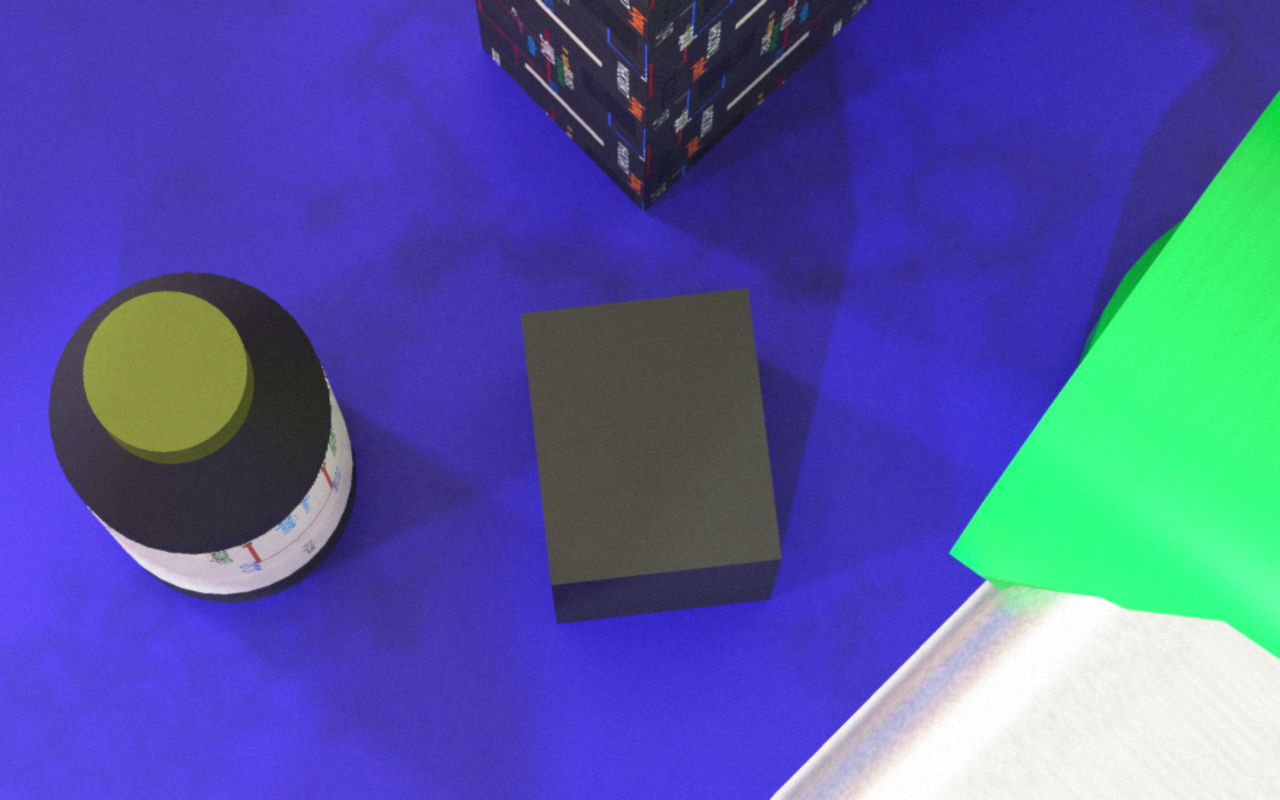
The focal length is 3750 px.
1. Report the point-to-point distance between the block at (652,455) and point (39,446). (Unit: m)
approximately 0.145 m
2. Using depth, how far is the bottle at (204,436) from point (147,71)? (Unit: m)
approximately 0.160 m
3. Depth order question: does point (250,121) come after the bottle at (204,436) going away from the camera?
yes
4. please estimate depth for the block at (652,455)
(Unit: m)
approximately 0.744 m
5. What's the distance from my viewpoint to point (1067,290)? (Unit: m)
approximately 0.813 m
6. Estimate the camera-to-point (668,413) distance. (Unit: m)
approximately 0.746 m
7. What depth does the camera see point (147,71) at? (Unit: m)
approximately 0.821 m
